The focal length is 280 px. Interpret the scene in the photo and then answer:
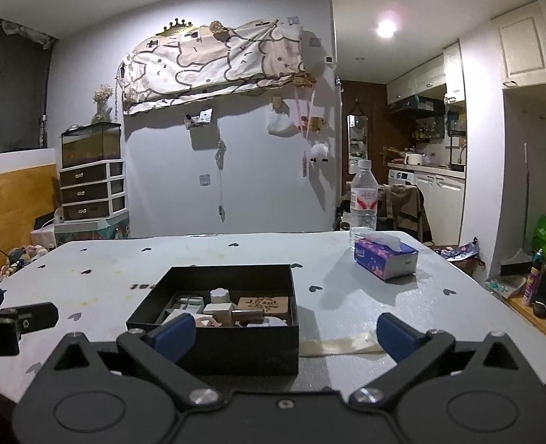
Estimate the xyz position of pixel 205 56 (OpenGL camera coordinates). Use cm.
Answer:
(-35.6, 85.3, -124.4)

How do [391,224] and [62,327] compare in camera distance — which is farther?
[391,224]

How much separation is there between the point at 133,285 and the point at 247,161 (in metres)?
0.983

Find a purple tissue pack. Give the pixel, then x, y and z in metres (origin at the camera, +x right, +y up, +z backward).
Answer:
[385,257], at (0.213, -0.064, -0.501)

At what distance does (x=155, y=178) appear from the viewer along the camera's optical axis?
1.423 meters

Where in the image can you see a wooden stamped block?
(262, 305)

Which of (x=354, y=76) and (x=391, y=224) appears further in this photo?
(x=354, y=76)

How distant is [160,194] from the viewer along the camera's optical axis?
1442 millimetres

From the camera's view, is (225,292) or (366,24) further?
(366,24)

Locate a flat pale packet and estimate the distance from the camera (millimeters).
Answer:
(339, 347), 331 millimeters

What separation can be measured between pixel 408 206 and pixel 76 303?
4.587 ft

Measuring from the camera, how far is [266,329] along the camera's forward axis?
0.271 m

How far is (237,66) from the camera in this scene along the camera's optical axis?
4.093ft

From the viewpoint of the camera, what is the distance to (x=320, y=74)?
4.159 ft

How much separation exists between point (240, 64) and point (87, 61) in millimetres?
1017

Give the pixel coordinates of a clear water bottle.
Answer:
(364, 198)

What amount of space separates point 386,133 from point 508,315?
3420 mm

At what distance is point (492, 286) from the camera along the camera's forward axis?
1.300 m

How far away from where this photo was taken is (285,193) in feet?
4.678

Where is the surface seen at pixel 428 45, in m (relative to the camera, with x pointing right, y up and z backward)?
(1.256, 1.515, -1.755)

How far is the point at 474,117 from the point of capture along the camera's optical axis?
1.514 m
